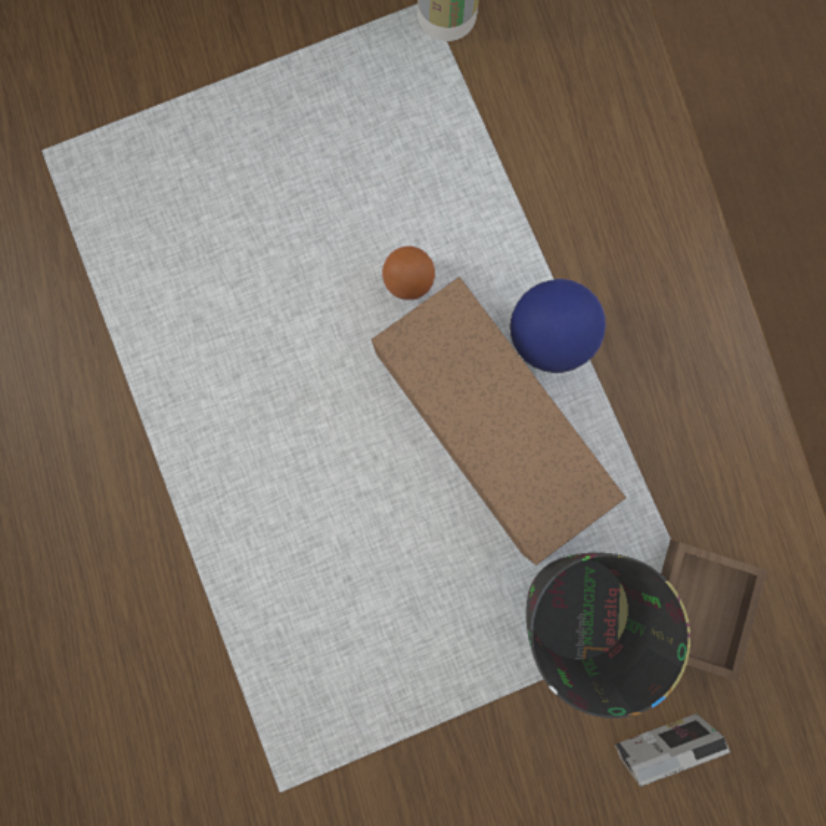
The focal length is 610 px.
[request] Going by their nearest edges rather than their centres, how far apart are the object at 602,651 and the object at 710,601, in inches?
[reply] 0.5 inches
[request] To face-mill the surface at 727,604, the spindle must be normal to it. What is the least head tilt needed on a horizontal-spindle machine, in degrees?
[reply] 90 deg
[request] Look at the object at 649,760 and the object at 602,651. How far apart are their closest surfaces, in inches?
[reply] 2.2 inches
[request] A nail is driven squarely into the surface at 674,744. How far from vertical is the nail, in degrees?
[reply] 90 deg
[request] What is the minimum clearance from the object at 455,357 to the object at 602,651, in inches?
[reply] 0.3 inches
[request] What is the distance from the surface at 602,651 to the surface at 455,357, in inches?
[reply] 9.4 inches
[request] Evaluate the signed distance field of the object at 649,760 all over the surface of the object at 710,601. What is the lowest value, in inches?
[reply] 1.3 inches
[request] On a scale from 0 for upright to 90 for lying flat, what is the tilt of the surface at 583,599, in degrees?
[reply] 90 deg
